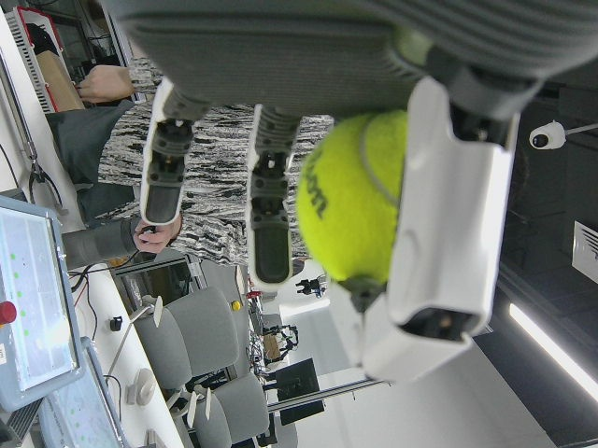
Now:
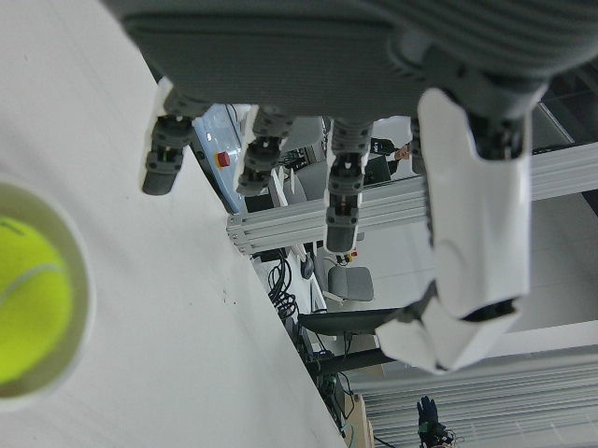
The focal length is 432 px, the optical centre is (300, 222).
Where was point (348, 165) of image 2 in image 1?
moved
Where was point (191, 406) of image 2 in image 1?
out of view
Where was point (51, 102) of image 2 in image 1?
out of view
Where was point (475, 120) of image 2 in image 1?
on the gripper
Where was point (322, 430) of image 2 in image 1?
out of view
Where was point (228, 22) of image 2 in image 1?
on the gripper
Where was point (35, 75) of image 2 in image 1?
out of view
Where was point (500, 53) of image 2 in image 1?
on the gripper
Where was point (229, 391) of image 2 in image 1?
out of view
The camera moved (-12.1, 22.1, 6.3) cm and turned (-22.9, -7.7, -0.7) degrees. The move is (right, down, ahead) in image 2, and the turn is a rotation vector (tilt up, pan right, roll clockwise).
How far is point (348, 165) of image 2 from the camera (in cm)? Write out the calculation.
Same point in image 1: it moved, so can't triangulate
Depth ≈ 20.8 cm
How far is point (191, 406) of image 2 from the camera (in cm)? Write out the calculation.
Same point in image 1: out of view, so can't triangulate
Depth ≈ 46.5 cm
